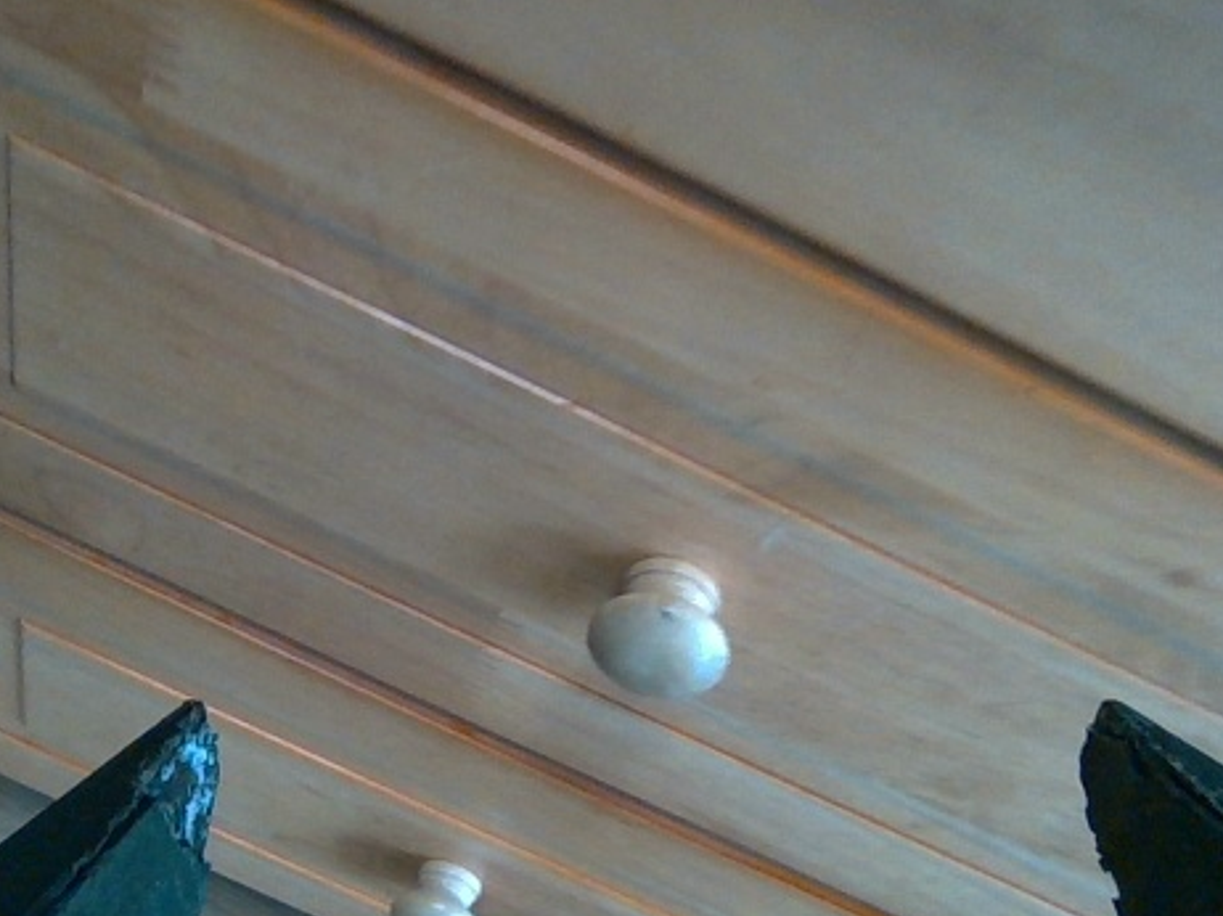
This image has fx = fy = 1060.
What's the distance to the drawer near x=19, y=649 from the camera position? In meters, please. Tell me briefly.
The camera sees the drawer near x=19, y=649 at a depth of 0.282 meters.
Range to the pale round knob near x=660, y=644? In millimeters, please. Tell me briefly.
In camera coordinates, the pale round knob near x=660, y=644 has a depth of 178 millimeters.
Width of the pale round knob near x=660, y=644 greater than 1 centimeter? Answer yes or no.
yes
